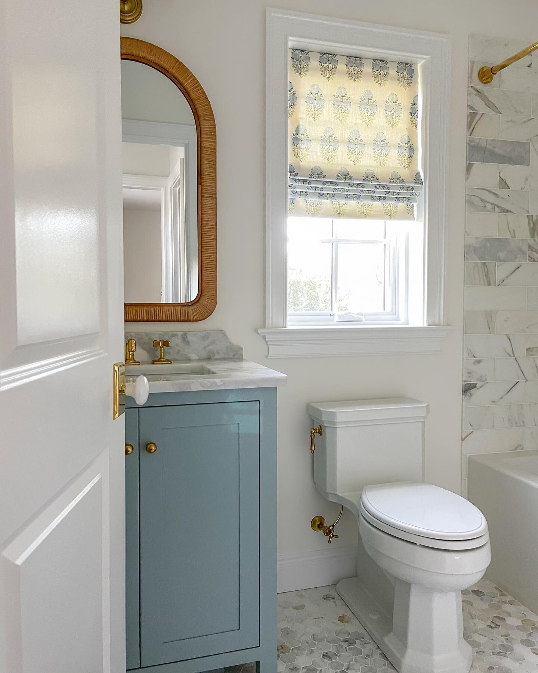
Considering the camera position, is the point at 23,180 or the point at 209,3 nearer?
the point at 23,180

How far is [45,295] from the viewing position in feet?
1.73

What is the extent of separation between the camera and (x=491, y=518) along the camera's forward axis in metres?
2.26

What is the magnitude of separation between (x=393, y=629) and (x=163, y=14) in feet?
7.61

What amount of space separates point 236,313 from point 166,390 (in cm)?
73

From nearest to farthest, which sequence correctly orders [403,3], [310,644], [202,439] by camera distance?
[202,439] → [310,644] → [403,3]

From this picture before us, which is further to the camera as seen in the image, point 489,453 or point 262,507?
point 489,453

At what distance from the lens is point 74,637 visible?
2.06ft

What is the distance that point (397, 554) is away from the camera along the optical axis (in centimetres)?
158

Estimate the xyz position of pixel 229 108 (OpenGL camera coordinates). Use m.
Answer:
(-0.15, 0.88, -2.04)

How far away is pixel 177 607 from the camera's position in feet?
4.83

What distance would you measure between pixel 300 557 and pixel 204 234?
137cm

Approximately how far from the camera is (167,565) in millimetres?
1464

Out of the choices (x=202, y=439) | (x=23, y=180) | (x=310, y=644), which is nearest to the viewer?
(x=23, y=180)

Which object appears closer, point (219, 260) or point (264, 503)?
point (264, 503)

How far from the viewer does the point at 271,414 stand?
154cm

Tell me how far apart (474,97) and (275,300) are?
1.29m

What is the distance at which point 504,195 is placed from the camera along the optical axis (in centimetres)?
239

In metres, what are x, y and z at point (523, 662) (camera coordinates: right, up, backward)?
(0.82, -1.05, -1.70)

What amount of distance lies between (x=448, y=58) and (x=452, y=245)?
801 mm

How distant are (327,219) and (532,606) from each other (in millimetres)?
1733

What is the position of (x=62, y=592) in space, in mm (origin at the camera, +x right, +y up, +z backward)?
(-229, -284, -583)

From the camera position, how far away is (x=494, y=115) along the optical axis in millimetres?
2363
